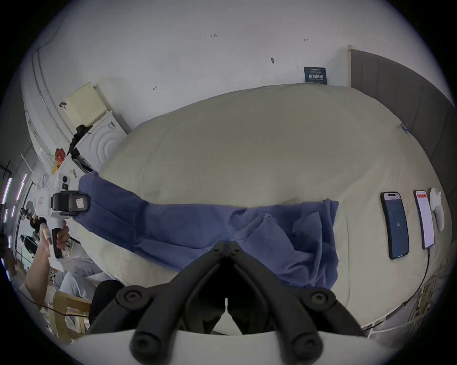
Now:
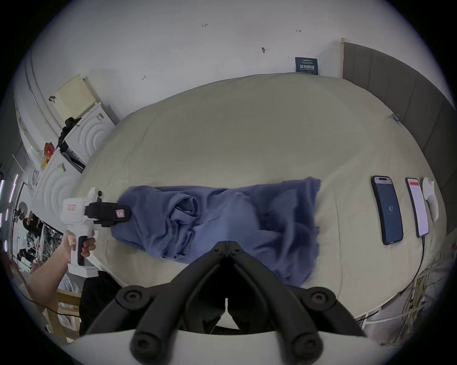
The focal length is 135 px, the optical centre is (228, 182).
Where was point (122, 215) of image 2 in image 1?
moved
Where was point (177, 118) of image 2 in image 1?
[190, 131]
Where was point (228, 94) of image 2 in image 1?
[240, 107]
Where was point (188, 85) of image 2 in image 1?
[199, 96]
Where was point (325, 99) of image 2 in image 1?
[336, 112]
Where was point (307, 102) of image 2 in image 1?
[318, 115]
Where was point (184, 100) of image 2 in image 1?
[196, 112]
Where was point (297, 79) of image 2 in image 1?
[307, 91]
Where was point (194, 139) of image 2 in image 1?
[209, 155]
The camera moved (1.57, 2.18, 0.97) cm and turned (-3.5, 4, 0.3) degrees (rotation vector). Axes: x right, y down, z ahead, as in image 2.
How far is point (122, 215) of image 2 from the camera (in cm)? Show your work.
In image 1: it moved, so can't triangulate
Depth by eye ~ 23.8 cm
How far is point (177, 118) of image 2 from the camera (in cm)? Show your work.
In image 1: (190, 131)
Lens distortion: too large to triangulate
Depth by eye ~ 51.6 cm
